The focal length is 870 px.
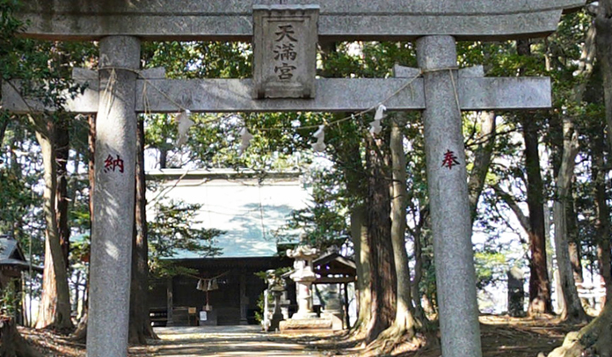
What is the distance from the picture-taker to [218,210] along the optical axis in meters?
41.1

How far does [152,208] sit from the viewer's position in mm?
32060

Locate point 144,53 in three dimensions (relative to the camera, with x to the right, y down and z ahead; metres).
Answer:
(-3.45, -2.67, 18.65)

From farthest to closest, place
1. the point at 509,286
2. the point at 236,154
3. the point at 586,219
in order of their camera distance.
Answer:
the point at 509,286, the point at 586,219, the point at 236,154

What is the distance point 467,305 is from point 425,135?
179cm

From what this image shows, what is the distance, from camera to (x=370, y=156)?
20.8 metres

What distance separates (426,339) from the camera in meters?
17.2

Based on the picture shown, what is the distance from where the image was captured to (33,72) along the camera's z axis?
8286 millimetres

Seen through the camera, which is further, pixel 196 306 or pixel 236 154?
pixel 196 306

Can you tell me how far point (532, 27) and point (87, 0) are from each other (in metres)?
4.32

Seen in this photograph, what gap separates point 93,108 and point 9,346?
313 inches

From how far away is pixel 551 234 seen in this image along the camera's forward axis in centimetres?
4005

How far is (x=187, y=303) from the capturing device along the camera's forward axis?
3840cm

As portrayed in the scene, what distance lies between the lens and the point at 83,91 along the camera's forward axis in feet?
27.6

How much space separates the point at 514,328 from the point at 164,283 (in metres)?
20.0

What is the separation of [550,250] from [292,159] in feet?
50.6

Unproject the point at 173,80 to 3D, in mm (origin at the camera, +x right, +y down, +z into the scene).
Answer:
(-1294, -957, 8539)

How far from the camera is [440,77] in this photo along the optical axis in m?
8.70

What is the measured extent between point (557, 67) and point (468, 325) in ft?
55.1

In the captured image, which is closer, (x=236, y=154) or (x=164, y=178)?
(x=236, y=154)

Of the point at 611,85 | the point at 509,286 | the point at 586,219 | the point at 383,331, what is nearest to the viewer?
the point at 611,85

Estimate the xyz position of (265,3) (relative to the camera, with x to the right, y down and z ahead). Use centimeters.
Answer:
(-39, -167, 840)

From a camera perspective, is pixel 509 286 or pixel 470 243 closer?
pixel 470 243
